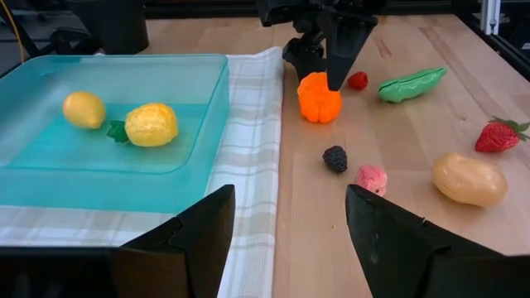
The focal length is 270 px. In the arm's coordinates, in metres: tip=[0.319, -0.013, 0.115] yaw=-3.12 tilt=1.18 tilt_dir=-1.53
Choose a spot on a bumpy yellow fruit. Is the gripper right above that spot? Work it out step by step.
Bumpy yellow fruit: pixel (151, 129)
Spot straight below the gripper: below the picture
Error right in the picture ≈ -0.132 m
Error up in the picture ≈ 0.150 m
Picture right, in the arm's axes = (cos(yaw), sin(yaw)) = (cos(-3.12), sin(-3.12)) = (-1.000, -0.022)
Picture up, in the arm's axes = (-sin(yaw), cos(yaw)) = (0.022, -1.000)
Move = error right × picture right + error up × picture up = -0.132 × (-1.000, -0.022) + 0.150 × (0.022, -1.000) = (0.135, -0.147) m
Goal = tip + move = (0.319, -0.013) + (0.135, -0.147) = (0.454, -0.160) m
Length of the move = √(0.135² + (-0.147)²) = 0.200 m
Lined up (within 0.02 m)? 0.200 ≥ 0.02, so no
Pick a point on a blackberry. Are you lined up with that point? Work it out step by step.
Blackberry: pixel (335, 158)
Spot straight below the gripper: below the picture
Error right in the picture ≈ 0.053 m
Error up in the picture ≈ 0.123 m
Picture right, in the arm's axes = (cos(yaw), sin(yaw)) = (cos(-3.12), sin(-3.12)) = (-1.000, -0.022)
Picture up, in the arm's axes = (-sin(yaw), cos(yaw)) = (0.022, -1.000)
Move = error right × picture right + error up × picture up = 0.053 × (-1.000, -0.022) + 0.123 × (0.022, -1.000) = (-0.050, -0.124) m
Goal = tip + move = (0.319, -0.013) + (-0.050, -0.124) = (0.269, -0.137) m
Length of the move = √((-0.050)² + (-0.124)²) = 0.134 m
Lined up (within 0.02 m)? 0.134 ≥ 0.02, so no
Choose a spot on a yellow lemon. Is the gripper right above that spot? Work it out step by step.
Yellow lemon: pixel (84, 106)
Spot straight below the gripper: below the picture
Error right in the picture ≈ -0.226 m
Error up in the picture ≈ 0.194 m
Picture right, in the arm's axes = (cos(yaw), sin(yaw)) = (cos(-3.12), sin(-3.12)) = (-1.000, -0.022)
Picture up, in the arm's axes = (-sin(yaw), cos(yaw)) = (0.022, -1.000)
Move = error right × picture right + error up × picture up = -0.226 × (-1.000, -0.022) + 0.194 × (0.022, -1.000) = (0.230, -0.189) m
Goal = tip + move = (0.319, -0.013) + (0.230, -0.189) = (0.549, -0.202) m
Length of the move = √(0.230² + (-0.189)²) = 0.298 m
Lined up (within 0.02 m)? 0.298 ≥ 0.02, so no
